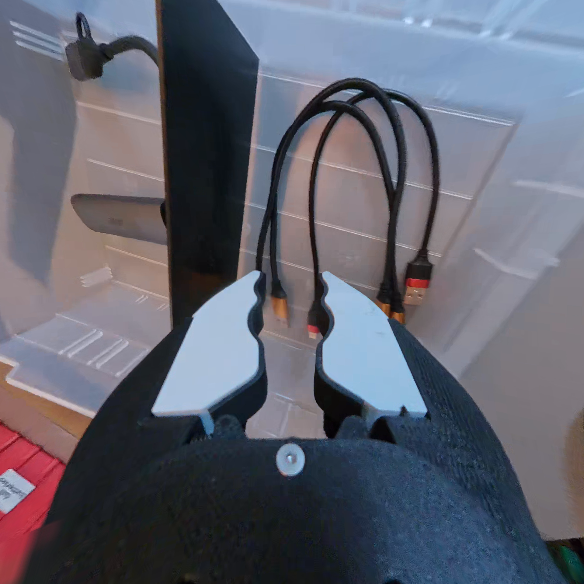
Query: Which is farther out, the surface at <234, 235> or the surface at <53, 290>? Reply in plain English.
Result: In terms of distance to the camera, between the surface at <234, 235> and the surface at <53, 290> the larger belongs to the surface at <53, 290>.
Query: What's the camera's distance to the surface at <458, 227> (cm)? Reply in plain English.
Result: The estimated depth of the surface at <458, 227> from the camera is 14.5 centimetres.
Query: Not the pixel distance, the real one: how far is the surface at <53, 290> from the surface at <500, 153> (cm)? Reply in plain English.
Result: The surface at <500, 153> lies at a distance from the surface at <53, 290> of about 31.1 centimetres.
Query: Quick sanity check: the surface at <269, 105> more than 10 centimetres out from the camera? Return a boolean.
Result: True
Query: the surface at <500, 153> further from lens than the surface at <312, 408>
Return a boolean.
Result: False
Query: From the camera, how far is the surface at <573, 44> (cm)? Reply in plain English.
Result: The distance from the camera to the surface at <573, 44> is 10.4 centimetres.
